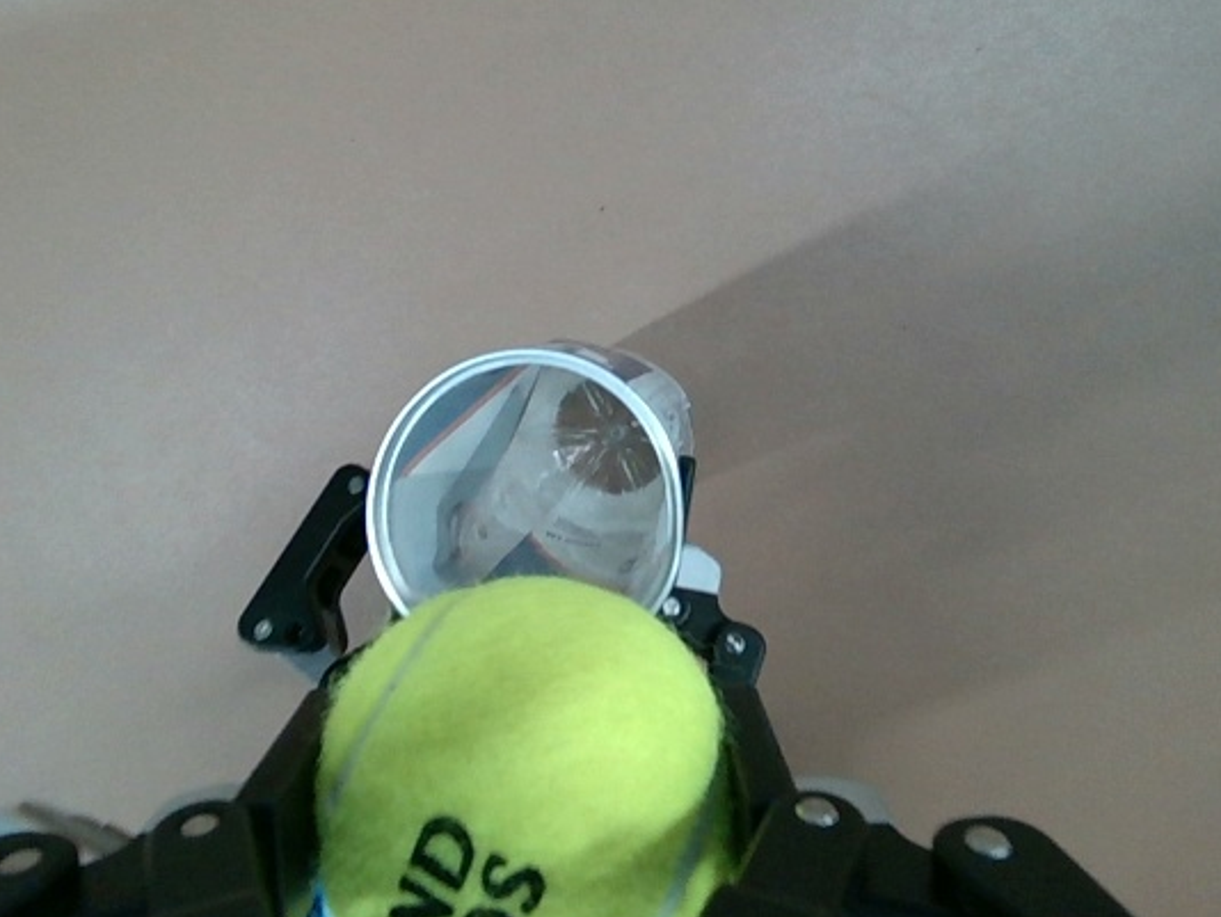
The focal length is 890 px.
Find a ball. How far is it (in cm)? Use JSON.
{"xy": [517, 764], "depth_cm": 11.2}
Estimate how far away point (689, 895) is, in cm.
11.4
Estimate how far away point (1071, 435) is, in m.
0.382
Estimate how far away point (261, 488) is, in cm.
43.8
